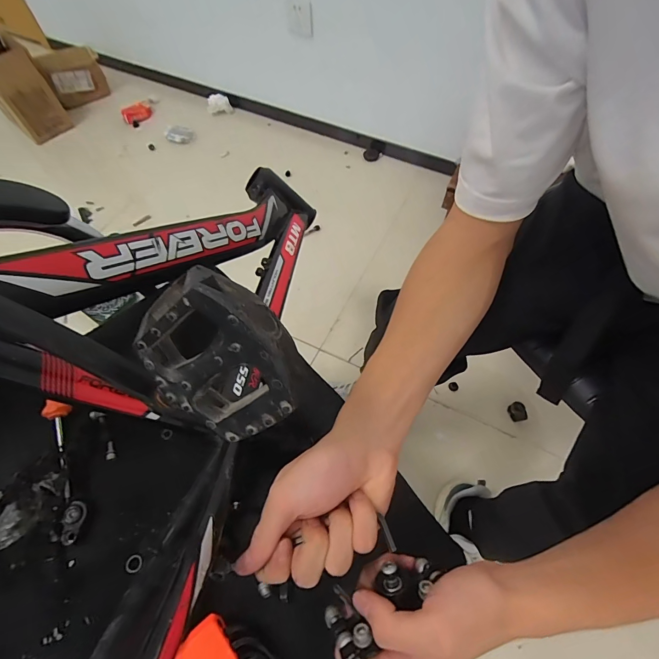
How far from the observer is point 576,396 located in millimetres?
471

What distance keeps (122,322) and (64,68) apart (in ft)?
4.55

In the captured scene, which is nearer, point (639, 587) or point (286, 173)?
point (639, 587)

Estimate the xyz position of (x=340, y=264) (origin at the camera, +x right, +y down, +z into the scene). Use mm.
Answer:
(36, -195, 1105)

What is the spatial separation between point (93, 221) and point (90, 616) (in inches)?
44.49

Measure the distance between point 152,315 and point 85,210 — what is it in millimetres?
1204

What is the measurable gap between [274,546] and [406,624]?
0.09 metres

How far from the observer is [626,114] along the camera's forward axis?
0.22m

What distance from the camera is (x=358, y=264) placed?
110.0cm

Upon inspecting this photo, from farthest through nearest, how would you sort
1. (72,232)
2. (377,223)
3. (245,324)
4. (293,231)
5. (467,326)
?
(377,223) > (293,231) > (72,232) > (467,326) > (245,324)

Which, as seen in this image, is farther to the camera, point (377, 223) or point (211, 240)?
point (377, 223)

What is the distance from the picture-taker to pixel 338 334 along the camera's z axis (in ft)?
3.18

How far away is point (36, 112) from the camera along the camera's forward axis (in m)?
1.26

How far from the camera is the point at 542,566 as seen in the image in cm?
23.1

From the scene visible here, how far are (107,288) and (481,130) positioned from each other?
338 mm

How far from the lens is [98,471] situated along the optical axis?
362 millimetres

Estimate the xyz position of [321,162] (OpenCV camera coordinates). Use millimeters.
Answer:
(-25, -591, 1299)

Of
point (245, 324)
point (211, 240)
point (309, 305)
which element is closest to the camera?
point (245, 324)

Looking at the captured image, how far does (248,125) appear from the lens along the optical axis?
4.537ft

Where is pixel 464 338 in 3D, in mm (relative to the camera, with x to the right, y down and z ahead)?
(121, 8, 318)

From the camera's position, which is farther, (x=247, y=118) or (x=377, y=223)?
(x=247, y=118)

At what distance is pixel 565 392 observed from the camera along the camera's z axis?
48.1 cm

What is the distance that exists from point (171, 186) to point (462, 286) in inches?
48.81
